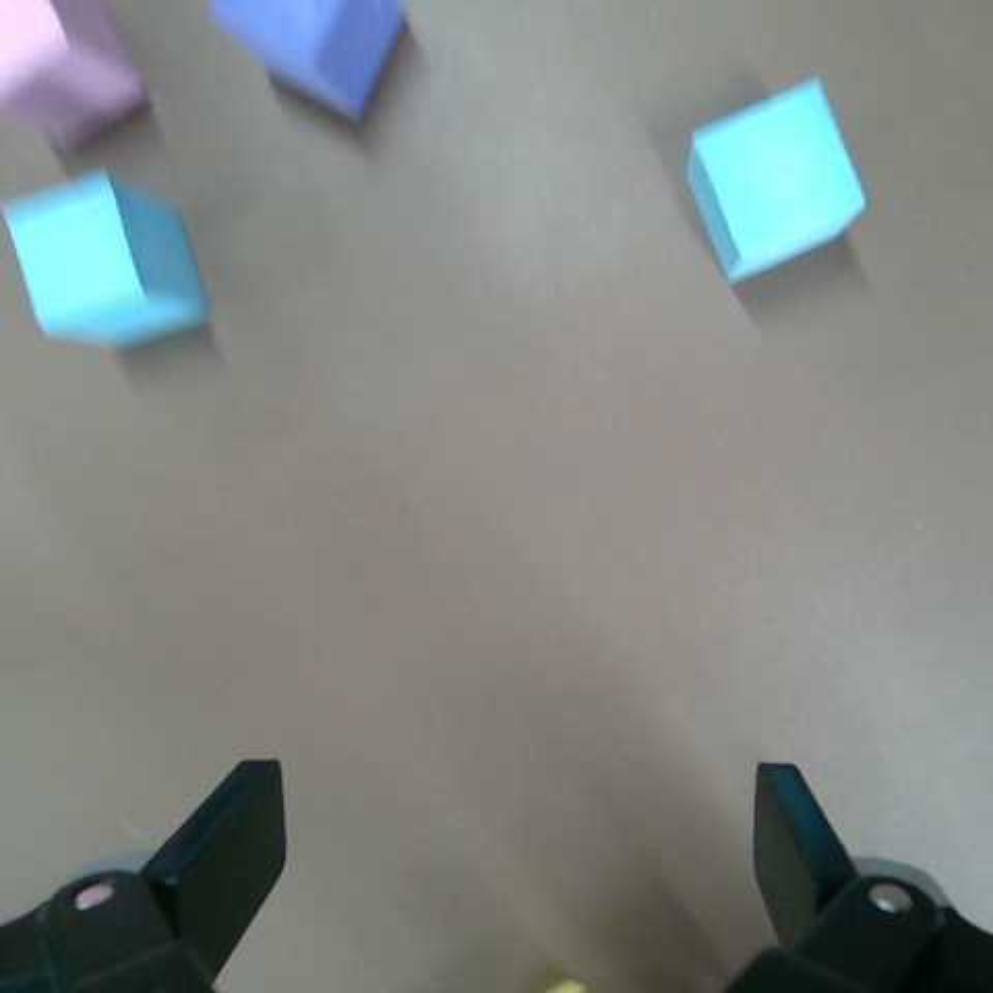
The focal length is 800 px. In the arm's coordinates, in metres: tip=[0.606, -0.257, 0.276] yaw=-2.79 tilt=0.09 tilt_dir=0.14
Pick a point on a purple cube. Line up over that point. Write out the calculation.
Purple cube: at (321, 46)
Where the gripper would land: (594, 580)
Offset right in the picture ≈ -0.122 m
Offset up in the picture ≈ 0.268 m
Picture right, in the arm's axes = (cos(yaw), sin(yaw)) = (cos(-2.79), sin(-2.79)) = (-0.939, -0.344)
Picture up, in the arm's axes = (-sin(yaw), cos(yaw)) = (0.344, -0.939)
Move = offset right · picture right + offset up · picture up = -0.122 · (-0.939, -0.344) + 0.268 · (0.344, -0.939) = (0.207, -0.210) m
New position = tip + move = (0.606, -0.257) + (0.207, -0.210) = (0.813, -0.467) m
Distance to move = √(0.207² + (-0.210)²) = 0.295 m
Already lined up (within 0.02 m)? 0.295 ≥ 0.02, so no
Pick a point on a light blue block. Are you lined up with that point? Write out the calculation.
Light blue block: at (100, 247)
Where the gripper would land: (594, 580)
Offset right in the picture ≈ -0.241 m
Offset up in the picture ≈ 0.179 m
Picture right, in the arm's axes = (cos(yaw), sin(yaw)) = (cos(-2.79), sin(-2.79)) = (-0.939, -0.344)
Picture up, in the arm's axes = (-sin(yaw), cos(yaw)) = (0.344, -0.939)
Move = offset right · picture right + offset up · picture up = -0.241 · (-0.939, -0.344) + 0.179 · (0.344, -0.939) = (0.288, -0.085) m
New position = tip + move = (0.606, -0.257) + (0.288, -0.085) = (0.894, -0.342) m
Distance to move = √(0.288² + (-0.085)²) = 0.300 m
Lined up (within 0.02 m)? 0.300 ≥ 0.02, so no
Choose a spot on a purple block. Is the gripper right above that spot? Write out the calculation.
Purple block: at (46, 63)
Where the gripper would land: (594, 580)
Offset right in the picture ≈ -0.265 m
Offset up in the picture ≈ 0.271 m
Picture right, in the arm's axes = (cos(yaw), sin(yaw)) = (cos(-2.79), sin(-2.79)) = (-0.939, -0.344)
Picture up, in the arm's axes = (-sin(yaw), cos(yaw)) = (0.344, -0.939)
Move = offset right · picture right + offset up · picture up = -0.265 · (-0.939, -0.344) + 0.271 · (0.344, -0.939) = (0.342, -0.163) m
New position = tip + move = (0.606, -0.257) + (0.342, -0.163) = (0.948, -0.420) m
Distance to move = √(0.342² + (-0.163)²) = 0.379 m
Lined up (within 0.02 m)? 0.379 ≥ 0.02, so no
